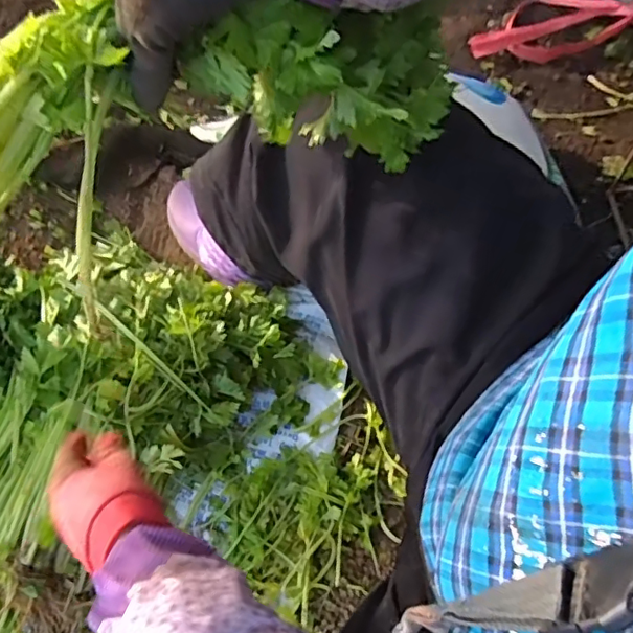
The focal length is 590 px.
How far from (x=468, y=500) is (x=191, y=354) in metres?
0.540

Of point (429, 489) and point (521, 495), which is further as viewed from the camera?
point (429, 489)

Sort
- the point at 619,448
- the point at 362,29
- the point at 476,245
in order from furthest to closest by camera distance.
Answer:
the point at 476,245 → the point at 362,29 → the point at 619,448

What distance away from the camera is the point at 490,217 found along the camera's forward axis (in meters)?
0.464

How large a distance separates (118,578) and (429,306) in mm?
293

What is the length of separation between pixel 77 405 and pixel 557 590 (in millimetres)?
610

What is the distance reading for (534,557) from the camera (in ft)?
0.766

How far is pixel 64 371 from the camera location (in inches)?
27.39

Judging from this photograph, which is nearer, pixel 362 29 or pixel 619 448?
pixel 619 448

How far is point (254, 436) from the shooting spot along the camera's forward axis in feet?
2.619

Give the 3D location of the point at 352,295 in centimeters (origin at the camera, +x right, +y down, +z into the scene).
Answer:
(2.7, -1.3, 48.8)

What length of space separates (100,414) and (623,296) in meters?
0.610

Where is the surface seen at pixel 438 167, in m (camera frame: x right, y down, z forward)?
(0.088, -0.104, 0.473)

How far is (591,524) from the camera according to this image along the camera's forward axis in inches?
8.63

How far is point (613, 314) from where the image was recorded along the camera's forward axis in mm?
224

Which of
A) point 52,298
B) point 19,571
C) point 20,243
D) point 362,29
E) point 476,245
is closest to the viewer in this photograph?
point 362,29

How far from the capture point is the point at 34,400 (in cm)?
68.7

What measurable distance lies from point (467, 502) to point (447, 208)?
24.7 centimetres

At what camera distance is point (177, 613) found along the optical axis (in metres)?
0.296

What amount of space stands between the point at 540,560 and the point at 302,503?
1.781ft

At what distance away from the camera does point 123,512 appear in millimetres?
365

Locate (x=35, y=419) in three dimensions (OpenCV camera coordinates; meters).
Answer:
(-0.350, 0.128, 0.691)

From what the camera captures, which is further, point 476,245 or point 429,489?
point 476,245
